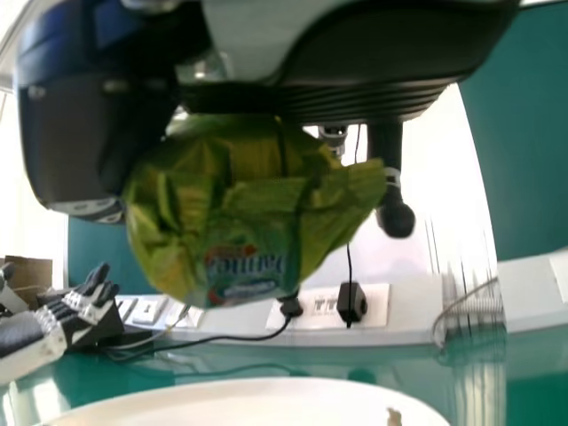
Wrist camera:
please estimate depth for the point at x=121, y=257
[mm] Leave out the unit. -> 1027
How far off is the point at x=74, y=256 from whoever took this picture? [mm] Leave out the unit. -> 1268
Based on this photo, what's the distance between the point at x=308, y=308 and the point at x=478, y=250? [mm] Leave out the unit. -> 320
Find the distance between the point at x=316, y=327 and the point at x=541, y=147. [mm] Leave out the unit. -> 507
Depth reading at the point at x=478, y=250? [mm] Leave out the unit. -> 532
